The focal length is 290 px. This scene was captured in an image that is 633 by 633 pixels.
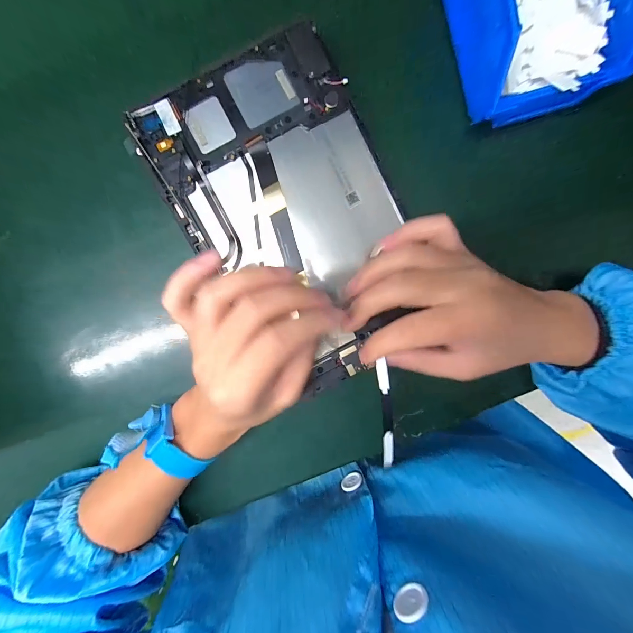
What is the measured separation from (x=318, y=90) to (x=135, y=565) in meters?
0.352

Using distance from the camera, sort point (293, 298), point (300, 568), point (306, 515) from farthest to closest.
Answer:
point (306, 515)
point (300, 568)
point (293, 298)

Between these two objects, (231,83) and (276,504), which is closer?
(231,83)

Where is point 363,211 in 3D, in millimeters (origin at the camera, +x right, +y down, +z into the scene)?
(34, -76, 213)

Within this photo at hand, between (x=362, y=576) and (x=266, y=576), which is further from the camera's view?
(x=266, y=576)

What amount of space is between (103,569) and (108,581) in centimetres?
1.0

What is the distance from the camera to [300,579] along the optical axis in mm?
190

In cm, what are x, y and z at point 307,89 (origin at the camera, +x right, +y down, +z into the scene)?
(-0.6, -16.0, 20.7)

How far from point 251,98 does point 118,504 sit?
0.296m

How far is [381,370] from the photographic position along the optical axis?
0.619 ft

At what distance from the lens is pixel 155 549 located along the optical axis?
212 mm

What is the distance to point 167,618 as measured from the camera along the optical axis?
0.200 meters

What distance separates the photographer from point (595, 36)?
19.3 cm

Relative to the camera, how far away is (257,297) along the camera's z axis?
0.147 metres

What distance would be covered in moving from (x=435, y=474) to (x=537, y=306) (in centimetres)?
14.4

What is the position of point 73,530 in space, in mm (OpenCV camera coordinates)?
(-165, 145, 199)

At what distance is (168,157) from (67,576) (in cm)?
28.5

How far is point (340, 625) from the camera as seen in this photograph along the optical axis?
0.149m

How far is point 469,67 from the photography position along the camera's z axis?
8.60 inches

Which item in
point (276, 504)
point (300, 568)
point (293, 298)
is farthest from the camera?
point (276, 504)

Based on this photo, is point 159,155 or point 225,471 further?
point 225,471

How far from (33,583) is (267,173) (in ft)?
0.985

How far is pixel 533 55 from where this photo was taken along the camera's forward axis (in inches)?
8.00
